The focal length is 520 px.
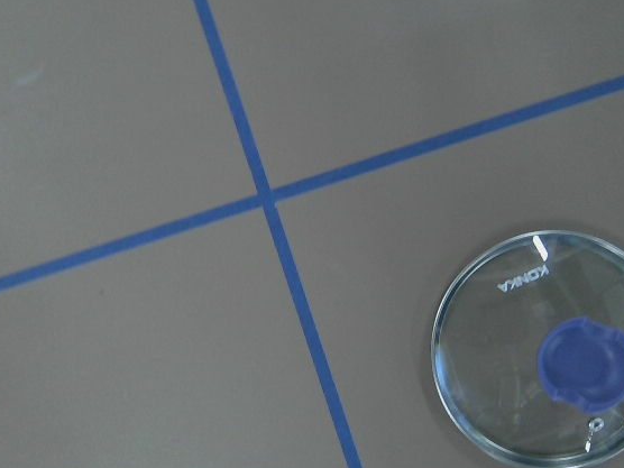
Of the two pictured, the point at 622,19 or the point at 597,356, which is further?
the point at 622,19

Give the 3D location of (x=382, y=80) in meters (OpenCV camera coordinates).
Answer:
(0.052, -0.113, 0.390)

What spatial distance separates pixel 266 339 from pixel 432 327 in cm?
12.3

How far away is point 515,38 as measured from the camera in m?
0.39

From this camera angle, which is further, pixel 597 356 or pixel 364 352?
pixel 364 352

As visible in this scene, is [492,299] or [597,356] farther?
[492,299]

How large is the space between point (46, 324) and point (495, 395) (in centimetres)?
33.7

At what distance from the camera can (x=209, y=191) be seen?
38.7 cm

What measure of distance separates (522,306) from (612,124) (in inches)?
5.90

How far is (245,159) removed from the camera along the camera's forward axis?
387 millimetres

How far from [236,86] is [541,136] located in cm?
22.8

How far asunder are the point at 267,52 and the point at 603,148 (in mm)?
257

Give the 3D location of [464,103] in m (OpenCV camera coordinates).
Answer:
(0.112, -0.096, 0.390)

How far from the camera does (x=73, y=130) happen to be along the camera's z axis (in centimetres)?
38.7

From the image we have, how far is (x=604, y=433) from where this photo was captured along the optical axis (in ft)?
1.24

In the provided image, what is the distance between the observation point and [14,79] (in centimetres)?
38.7

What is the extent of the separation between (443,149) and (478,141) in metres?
0.03

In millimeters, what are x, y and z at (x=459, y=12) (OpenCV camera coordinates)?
(109, -163, 391)

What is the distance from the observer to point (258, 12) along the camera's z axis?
0.39 meters

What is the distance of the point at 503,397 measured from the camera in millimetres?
381

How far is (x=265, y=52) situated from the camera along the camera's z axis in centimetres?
38.9
